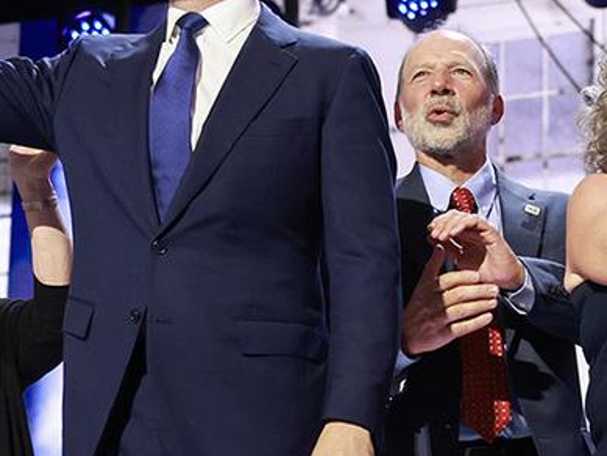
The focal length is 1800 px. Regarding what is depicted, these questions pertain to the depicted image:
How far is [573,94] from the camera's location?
5587 mm

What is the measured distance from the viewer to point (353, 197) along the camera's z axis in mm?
2353

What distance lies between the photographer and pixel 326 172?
7.80 ft

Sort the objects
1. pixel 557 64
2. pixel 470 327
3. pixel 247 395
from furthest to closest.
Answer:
1. pixel 557 64
2. pixel 470 327
3. pixel 247 395

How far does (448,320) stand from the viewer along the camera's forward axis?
2726 millimetres

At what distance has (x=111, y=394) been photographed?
2.28 m

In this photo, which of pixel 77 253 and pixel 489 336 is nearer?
pixel 77 253

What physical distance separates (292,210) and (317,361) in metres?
0.20

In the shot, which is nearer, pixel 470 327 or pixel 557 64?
pixel 470 327

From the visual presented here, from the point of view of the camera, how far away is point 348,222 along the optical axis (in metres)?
2.35

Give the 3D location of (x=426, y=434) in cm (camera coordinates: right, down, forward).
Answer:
(20, 34, 299)

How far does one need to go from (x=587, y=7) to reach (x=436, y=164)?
2.51m

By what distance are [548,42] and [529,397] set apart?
111 inches

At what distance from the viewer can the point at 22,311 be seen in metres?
3.30

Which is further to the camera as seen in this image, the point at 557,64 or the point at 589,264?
the point at 557,64

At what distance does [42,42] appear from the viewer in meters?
6.14

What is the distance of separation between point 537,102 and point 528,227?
242 cm

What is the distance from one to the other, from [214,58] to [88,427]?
54cm

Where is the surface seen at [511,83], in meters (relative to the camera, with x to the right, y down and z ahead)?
(0.64, -0.45, 5.67)

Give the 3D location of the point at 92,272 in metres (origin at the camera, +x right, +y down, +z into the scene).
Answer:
(-0.28, 0.06, 2.36)

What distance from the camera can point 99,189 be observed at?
2.38m

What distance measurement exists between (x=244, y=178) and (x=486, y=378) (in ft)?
2.76

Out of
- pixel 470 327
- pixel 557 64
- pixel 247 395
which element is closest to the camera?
pixel 247 395
